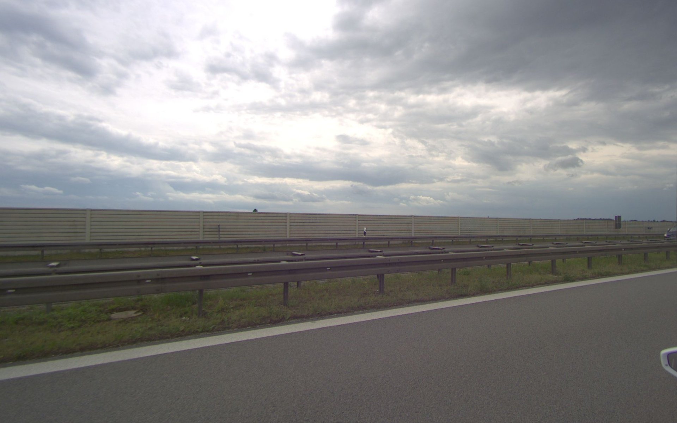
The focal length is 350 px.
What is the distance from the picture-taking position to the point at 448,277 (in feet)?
26.6

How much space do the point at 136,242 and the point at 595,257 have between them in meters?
18.8

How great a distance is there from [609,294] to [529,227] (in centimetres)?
3016

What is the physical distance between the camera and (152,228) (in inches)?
698

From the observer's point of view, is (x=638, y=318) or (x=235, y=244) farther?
(x=235, y=244)

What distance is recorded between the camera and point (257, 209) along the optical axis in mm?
20354

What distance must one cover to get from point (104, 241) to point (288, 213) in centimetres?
946

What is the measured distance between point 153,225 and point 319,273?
49.9 feet

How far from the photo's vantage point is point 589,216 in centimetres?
3986

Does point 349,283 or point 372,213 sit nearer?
point 349,283

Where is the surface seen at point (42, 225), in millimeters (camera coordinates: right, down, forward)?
(-13449, 485, 15617)

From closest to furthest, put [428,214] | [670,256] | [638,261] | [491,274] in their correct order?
1. [491,274]
2. [638,261]
3. [670,256]
4. [428,214]

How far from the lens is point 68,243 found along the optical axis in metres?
14.7

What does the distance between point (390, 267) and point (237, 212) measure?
15032 mm

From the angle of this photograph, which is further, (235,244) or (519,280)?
(235,244)

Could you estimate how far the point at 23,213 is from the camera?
15.3 meters

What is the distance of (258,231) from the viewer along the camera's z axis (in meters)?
20.5

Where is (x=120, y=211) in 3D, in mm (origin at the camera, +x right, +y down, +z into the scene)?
(-10842, -117, 17082)

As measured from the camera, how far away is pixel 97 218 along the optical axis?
54.6 ft

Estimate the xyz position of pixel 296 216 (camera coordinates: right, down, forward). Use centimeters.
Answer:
(-280, 12, 2155)

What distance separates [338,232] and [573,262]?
46.7 feet

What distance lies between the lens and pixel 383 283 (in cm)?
705

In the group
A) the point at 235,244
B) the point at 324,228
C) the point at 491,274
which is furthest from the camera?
the point at 324,228
